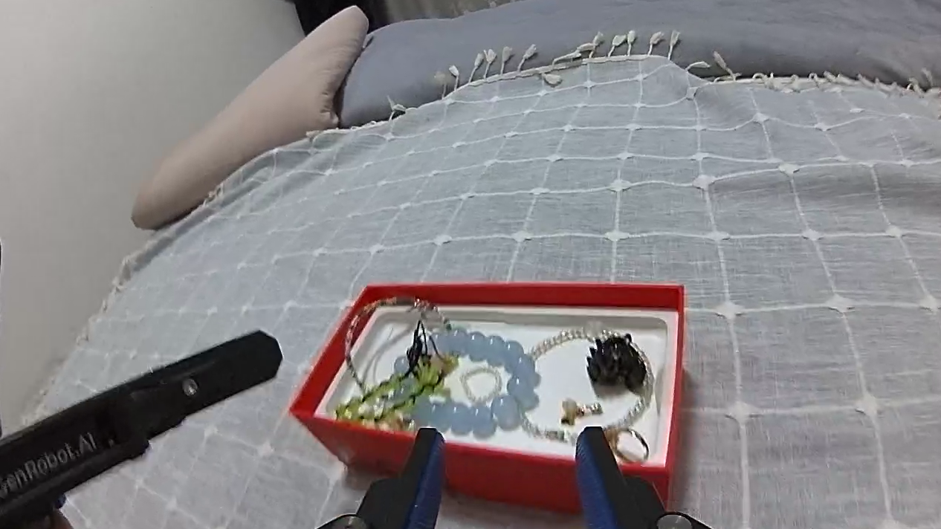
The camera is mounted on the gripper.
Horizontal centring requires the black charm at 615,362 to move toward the left.
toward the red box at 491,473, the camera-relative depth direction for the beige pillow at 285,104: closer
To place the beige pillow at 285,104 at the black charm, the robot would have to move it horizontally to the right in the image.
